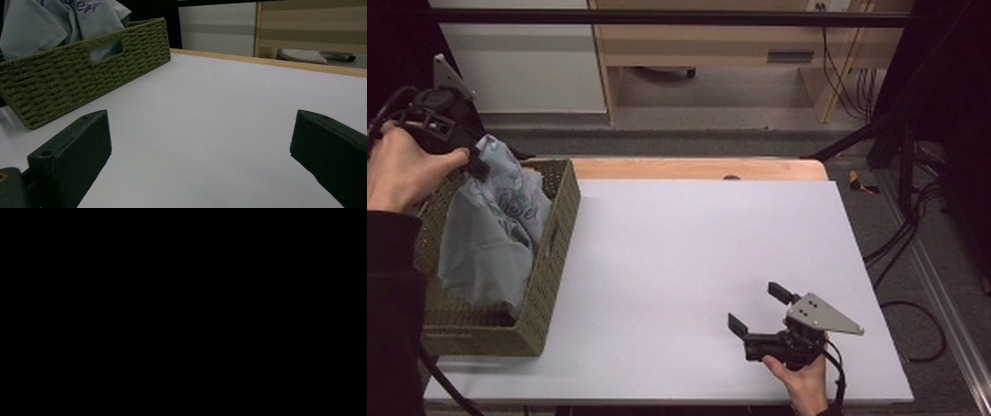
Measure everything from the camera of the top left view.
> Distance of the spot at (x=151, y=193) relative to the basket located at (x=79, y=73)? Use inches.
About 11.3 in.
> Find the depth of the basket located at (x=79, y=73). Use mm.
It's roughly 368 mm from the lens.
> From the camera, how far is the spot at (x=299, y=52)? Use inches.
Maybe 68.6 in.
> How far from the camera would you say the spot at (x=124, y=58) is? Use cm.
43.6 cm, roughly.
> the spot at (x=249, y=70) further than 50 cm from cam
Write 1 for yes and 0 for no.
0
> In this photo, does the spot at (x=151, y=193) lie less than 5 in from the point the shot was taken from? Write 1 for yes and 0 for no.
0
